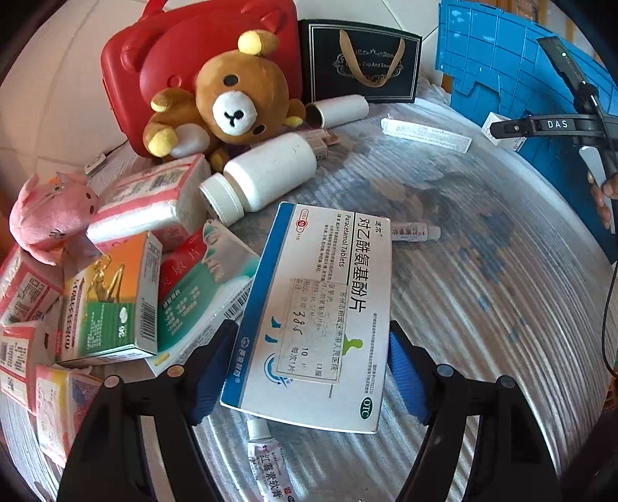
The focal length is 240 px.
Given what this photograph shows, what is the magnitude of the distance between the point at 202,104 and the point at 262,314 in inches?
8.49

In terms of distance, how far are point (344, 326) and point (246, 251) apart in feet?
0.289

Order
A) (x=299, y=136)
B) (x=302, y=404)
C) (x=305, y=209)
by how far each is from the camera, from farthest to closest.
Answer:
(x=299, y=136), (x=305, y=209), (x=302, y=404)

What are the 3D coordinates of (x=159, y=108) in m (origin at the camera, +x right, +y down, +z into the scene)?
(-0.142, -0.147, 0.160)

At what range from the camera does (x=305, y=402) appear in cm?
8.7

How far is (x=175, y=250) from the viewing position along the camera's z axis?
0.538 feet

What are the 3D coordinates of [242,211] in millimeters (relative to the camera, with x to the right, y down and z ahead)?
(-52, -40, 184)

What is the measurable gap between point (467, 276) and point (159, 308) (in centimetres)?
23.5

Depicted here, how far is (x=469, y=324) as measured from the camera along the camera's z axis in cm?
14.2

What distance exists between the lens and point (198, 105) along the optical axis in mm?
187

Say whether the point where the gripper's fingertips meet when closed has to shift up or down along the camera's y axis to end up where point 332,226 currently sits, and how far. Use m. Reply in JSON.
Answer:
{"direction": "up", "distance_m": 0.055}

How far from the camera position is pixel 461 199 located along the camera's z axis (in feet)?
0.724

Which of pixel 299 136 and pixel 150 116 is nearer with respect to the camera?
pixel 299 136

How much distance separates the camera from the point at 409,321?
0.148 m

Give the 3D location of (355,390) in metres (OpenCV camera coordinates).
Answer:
(0.021, 0.056, 0.090)

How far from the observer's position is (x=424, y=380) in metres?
0.069

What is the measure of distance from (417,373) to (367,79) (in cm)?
43.4

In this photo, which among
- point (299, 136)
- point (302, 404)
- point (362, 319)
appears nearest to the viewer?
point (302, 404)

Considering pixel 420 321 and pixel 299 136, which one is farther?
pixel 299 136

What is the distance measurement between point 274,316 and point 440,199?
0.212 metres

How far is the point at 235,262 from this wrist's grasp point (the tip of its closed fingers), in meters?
0.064

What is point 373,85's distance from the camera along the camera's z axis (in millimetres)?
345

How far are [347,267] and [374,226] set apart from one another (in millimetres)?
34

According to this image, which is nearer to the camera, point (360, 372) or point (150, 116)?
point (360, 372)

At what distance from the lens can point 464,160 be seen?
273 millimetres

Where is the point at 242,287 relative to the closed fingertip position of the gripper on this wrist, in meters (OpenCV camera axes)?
(-0.040, -0.018, 0.014)

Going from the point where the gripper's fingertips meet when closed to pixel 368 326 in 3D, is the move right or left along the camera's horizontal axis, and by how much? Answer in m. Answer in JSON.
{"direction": "right", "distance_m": 0.029}
